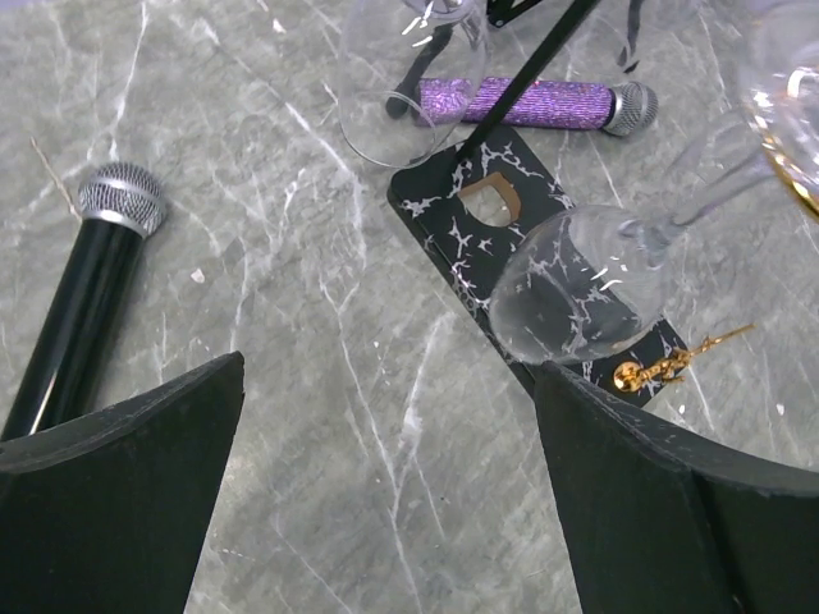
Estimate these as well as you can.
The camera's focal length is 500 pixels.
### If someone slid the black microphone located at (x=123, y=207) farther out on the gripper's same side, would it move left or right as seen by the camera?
Left.

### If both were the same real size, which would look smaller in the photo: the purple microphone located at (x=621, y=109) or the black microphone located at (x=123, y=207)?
The purple microphone.

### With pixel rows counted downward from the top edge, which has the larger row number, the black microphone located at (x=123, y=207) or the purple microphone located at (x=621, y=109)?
The black microphone.

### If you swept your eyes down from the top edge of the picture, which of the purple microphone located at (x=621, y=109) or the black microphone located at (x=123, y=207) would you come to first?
The purple microphone.

